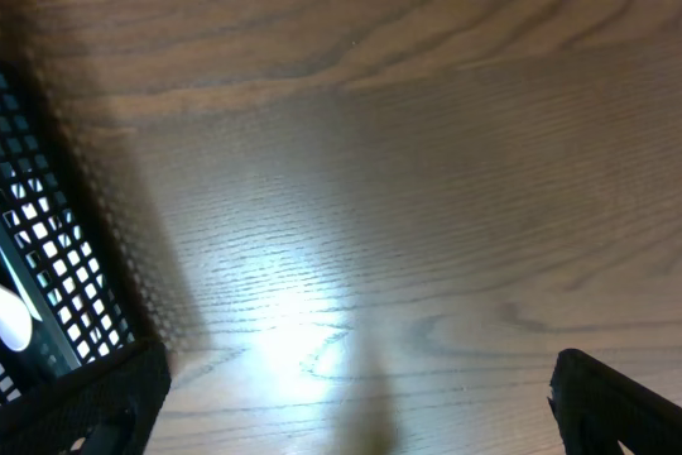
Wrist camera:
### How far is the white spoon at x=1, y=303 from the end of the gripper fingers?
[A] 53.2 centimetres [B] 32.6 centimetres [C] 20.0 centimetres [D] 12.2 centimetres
[B]

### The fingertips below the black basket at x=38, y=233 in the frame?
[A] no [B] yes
[B]

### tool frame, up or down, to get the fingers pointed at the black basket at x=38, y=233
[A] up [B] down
[B]

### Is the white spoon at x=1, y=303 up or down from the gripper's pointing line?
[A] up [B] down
[B]

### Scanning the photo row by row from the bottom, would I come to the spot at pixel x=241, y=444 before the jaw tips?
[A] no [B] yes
[B]

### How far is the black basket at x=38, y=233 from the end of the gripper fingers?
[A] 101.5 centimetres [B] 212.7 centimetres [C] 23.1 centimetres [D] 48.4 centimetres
[C]

